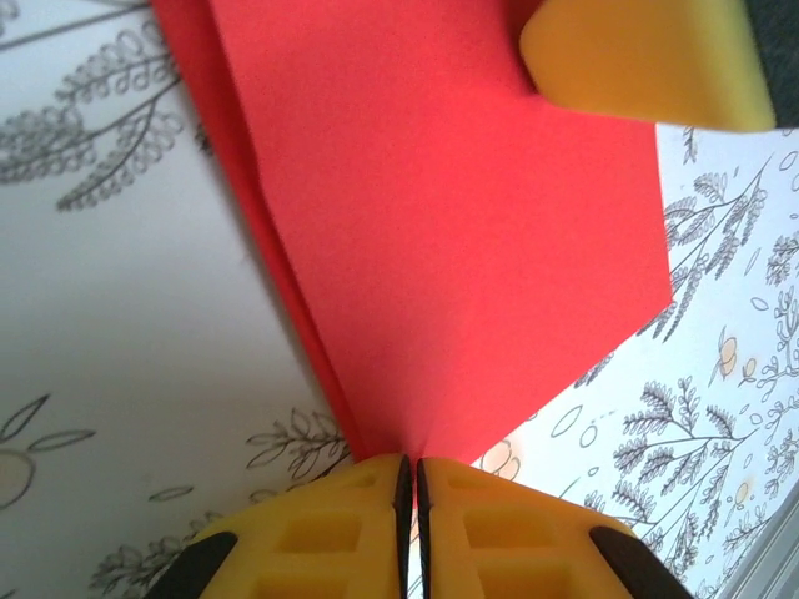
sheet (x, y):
column 437, row 237
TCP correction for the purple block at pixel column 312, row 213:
No purple block in this image
